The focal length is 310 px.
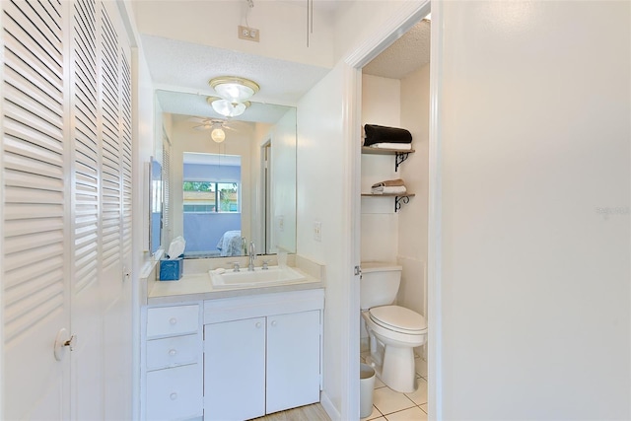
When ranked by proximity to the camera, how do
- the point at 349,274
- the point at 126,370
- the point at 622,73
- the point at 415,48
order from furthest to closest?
1. the point at 415,48
2. the point at 349,274
3. the point at 126,370
4. the point at 622,73

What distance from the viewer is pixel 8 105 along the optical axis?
49 cm

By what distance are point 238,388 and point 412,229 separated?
1.76 metres

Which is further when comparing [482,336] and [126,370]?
[126,370]

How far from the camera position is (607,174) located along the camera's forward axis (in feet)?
2.12

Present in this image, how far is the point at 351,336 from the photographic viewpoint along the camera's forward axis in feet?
5.78

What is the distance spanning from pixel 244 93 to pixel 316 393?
81.2 inches

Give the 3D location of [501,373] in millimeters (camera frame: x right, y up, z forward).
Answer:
(525, -460, 865)

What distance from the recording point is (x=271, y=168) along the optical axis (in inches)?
101

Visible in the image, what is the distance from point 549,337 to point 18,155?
1178mm

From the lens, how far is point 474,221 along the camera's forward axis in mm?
949

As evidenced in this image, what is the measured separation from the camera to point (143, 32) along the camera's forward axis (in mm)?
1477

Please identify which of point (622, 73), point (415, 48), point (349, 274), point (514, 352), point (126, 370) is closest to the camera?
point (622, 73)

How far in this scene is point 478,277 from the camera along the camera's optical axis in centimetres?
94

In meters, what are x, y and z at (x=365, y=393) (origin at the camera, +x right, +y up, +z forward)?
(0.31, -1.13, 1.89)

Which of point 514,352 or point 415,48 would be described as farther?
point 415,48

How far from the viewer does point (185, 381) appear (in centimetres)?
171

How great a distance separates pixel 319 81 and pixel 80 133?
1.58 meters

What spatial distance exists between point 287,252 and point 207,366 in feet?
3.33

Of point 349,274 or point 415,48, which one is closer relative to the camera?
point 349,274

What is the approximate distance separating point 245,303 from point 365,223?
128 centimetres

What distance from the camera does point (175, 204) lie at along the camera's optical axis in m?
2.26

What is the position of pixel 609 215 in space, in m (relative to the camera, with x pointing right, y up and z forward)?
(0.62, -0.01, 0.64)
